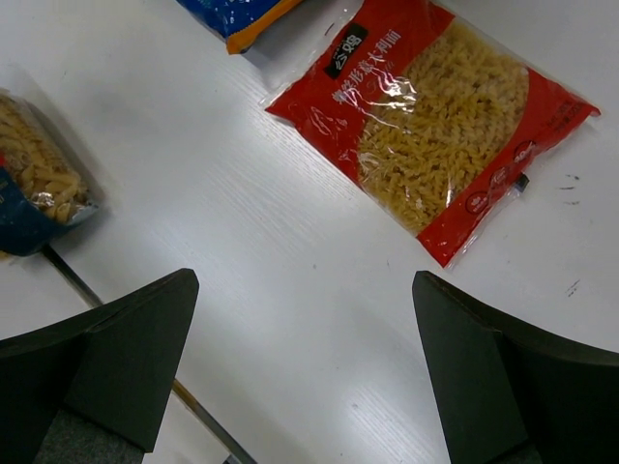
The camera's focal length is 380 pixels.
In image terms, is the bag @ 430,118 left of the end effector?
Options: No | Yes
Answer: No
In this picture, how far from the camera is the bag @ 430,118?
Options: 31.6 centimeters | 79.6 centimeters | 50.2 centimeters | 126.3 centimeters
Answer: 31.6 centimeters
